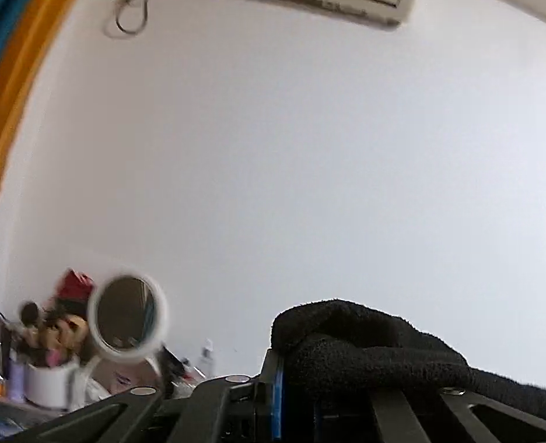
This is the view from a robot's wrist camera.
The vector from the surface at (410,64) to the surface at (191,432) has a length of 1.43 m.
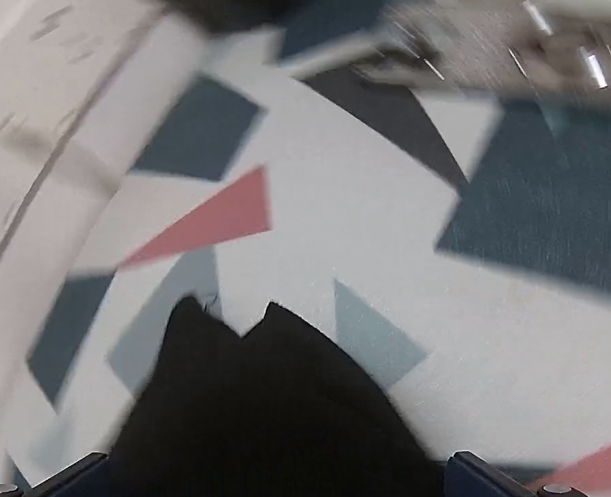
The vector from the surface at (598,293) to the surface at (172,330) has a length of 0.22 m.
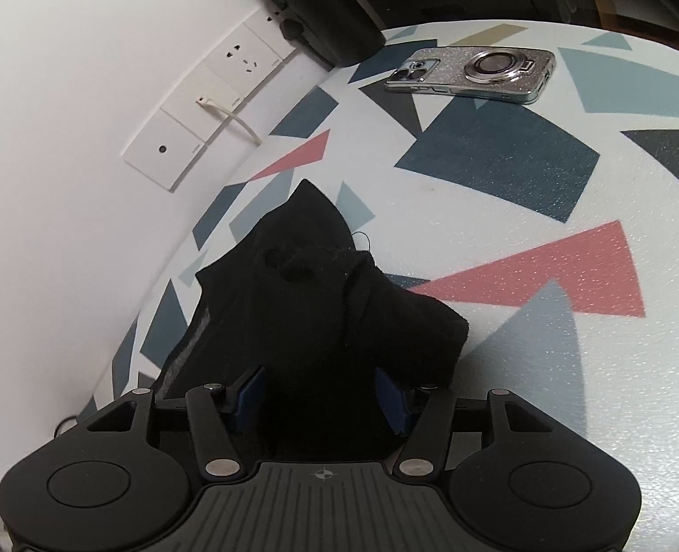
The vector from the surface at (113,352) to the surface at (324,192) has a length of 0.45 m.
